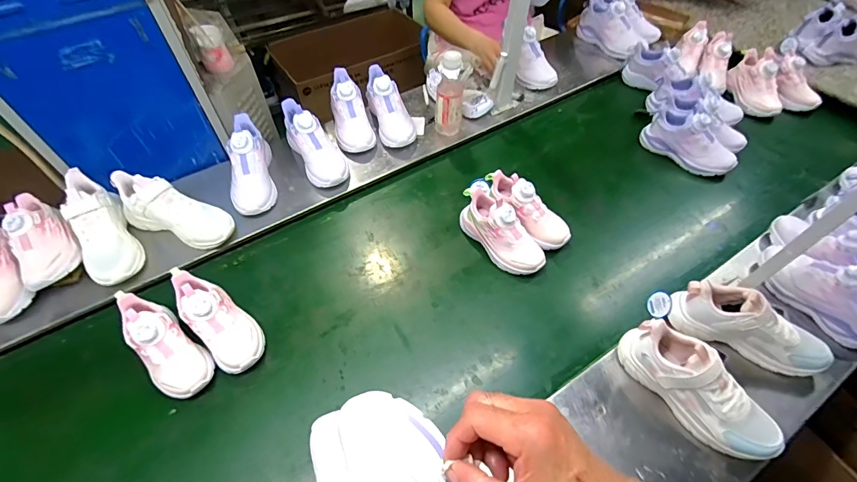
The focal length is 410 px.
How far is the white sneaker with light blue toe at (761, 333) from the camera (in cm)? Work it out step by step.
Edge pixels: (671, 294), (832, 363)
Actual span ≈ 28.1 cm
Span in pixels = sqrt((832 - 671)^2 + (363 - 294)^2) = 175 px
Distance from the camera = focal length * actual span / span in pixels = 410 * 28.1 / 175 = 65.8 cm
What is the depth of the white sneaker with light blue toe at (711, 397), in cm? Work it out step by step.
Edge pixels: (636, 327), (772, 458)
Actual span ≈ 28.1 cm
Span in pixels = sqrt((772 - 636)^2 + (458 - 327)^2) = 189 px
Distance from the camera = focal length * actual span / span in pixels = 410 * 28.1 / 189 = 61.0 cm
